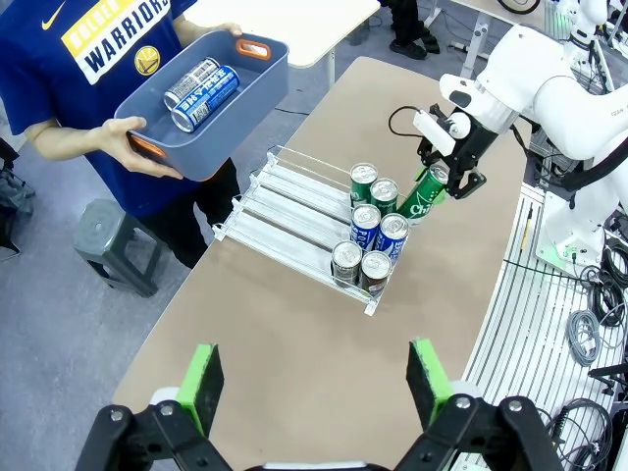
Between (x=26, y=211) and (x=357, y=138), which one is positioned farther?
(x=26, y=211)

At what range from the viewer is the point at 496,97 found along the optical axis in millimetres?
433

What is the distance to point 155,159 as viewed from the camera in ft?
1.736

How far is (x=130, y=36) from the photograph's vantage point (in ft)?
1.709

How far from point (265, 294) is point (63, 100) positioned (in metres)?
0.557

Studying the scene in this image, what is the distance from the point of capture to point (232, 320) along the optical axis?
2.244 feet

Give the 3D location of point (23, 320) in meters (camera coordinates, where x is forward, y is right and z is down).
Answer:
(1.543, -1.736, 0.490)

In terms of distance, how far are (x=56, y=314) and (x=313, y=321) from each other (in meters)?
1.717

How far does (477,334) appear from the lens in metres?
0.650

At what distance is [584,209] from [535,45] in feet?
1.825

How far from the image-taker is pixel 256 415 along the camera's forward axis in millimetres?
600

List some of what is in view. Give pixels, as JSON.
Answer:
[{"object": "bin", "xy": [240, 93]}, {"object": "cable rack", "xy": [291, 214]}]

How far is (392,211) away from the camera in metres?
0.672

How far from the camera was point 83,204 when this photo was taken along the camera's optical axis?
1.892 metres

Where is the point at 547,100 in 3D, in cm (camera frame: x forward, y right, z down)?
(39.3, 32.4, -19.2)

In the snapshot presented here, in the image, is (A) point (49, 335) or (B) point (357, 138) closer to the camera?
(B) point (357, 138)

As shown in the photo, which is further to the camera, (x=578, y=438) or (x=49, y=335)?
(x=49, y=335)

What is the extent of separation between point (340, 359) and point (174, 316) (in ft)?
1.152
